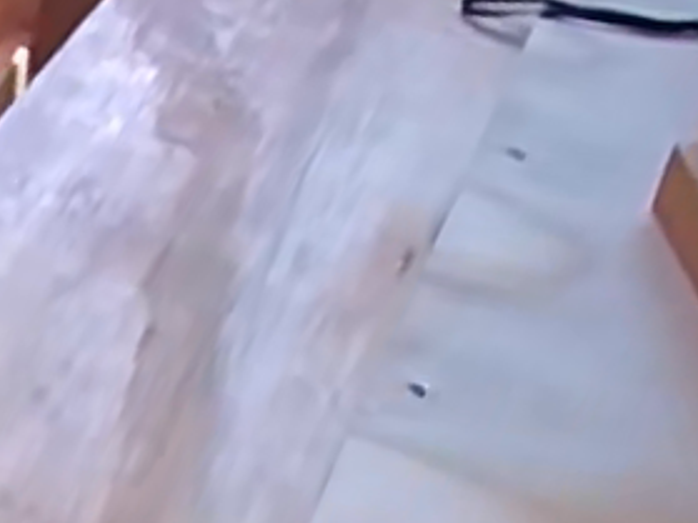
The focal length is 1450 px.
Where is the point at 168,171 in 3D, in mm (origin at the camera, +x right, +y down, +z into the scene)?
(-88, -44, 712)

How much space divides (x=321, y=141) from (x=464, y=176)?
76 mm

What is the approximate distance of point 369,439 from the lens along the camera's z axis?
598 millimetres

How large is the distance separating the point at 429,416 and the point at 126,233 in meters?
0.17

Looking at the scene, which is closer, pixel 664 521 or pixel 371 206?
pixel 664 521

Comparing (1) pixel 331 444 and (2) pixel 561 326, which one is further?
(2) pixel 561 326

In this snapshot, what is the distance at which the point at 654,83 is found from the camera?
2.659 feet

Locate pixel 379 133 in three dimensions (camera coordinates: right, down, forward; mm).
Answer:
(15, -65, 757)

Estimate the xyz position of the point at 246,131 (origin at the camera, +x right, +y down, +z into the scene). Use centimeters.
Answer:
(-5.3, -6.7, 74.9)

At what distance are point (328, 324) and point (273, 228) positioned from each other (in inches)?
2.49

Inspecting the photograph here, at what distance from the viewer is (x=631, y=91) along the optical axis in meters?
0.81

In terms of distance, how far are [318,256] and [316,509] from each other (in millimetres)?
141

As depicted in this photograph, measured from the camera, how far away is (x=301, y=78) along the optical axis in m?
0.79

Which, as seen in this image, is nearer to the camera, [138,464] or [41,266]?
[138,464]

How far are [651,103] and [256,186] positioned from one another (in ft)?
0.74

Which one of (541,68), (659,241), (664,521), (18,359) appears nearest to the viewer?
(664,521)

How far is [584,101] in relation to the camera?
0.80 metres

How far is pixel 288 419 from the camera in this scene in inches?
23.70

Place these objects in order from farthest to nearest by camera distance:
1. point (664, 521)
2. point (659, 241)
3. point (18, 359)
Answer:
point (659, 241)
point (18, 359)
point (664, 521)

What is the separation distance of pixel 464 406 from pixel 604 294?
0.327 ft

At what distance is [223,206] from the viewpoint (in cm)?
69.5

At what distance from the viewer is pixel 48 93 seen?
76.6cm

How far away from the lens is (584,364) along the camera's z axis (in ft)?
2.09
